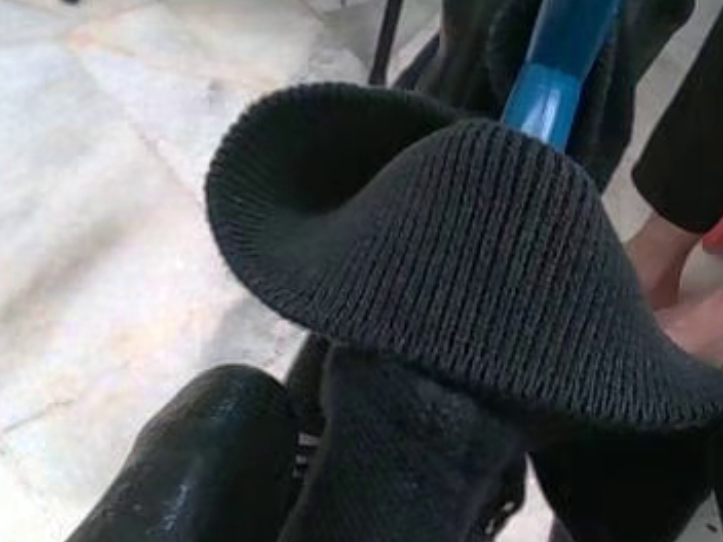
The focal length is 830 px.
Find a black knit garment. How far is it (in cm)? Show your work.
Location: (442, 243)
Edge pixels: (444, 380), (534, 140)
Apparent span = √((534 − 444)² + (380 − 140)²) = 256 px
Real span ≈ 2.7 cm
Depth = focal length × real span / apparent span = 830 × 2.7 / 256 = 8.8 cm
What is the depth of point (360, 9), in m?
1.12
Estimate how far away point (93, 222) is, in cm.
88.3
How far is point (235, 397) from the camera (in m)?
0.09
